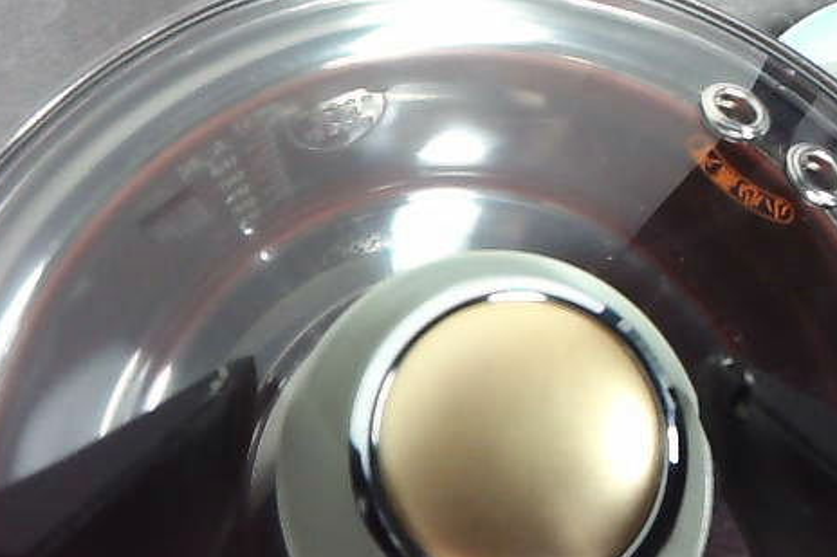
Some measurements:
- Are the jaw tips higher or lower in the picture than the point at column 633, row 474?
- higher
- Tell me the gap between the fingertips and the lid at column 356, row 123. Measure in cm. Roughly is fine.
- 9 cm
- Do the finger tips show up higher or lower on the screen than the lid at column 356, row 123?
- lower
